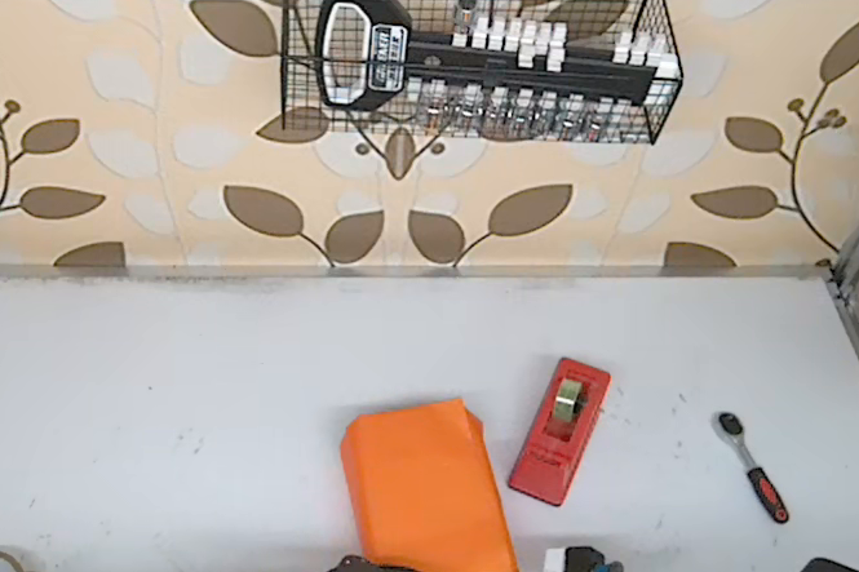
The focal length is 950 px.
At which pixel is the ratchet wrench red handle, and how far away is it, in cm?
(729, 424), 106.0 cm
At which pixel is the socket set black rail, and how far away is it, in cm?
(499, 74), 85.5 cm
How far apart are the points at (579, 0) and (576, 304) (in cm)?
39.5
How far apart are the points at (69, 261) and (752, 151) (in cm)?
86.2
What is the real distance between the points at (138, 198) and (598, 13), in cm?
57.1
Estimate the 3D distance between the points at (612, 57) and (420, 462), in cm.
42.6
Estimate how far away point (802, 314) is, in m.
1.204
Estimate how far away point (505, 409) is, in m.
1.077
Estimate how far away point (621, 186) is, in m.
1.162
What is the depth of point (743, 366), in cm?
113.7
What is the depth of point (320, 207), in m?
1.187
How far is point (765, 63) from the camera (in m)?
1.027
